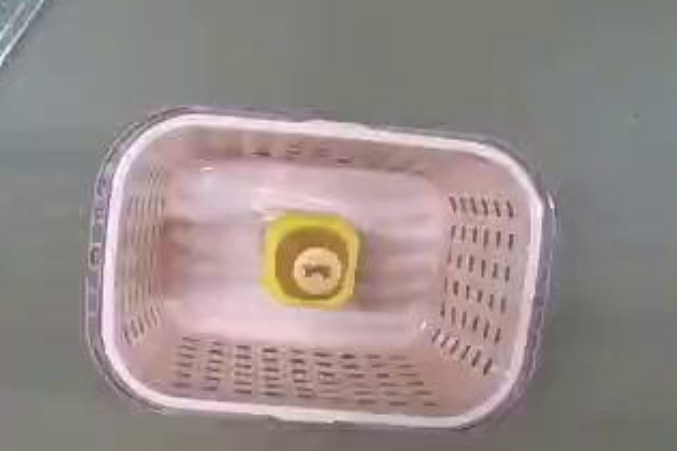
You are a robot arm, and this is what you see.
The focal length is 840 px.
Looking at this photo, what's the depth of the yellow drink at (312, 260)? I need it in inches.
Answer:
19in
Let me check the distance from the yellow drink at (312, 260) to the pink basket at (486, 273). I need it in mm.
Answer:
182mm
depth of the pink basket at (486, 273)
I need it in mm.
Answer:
618mm
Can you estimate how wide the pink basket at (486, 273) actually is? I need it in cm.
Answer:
20cm
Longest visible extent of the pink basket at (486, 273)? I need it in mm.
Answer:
301mm
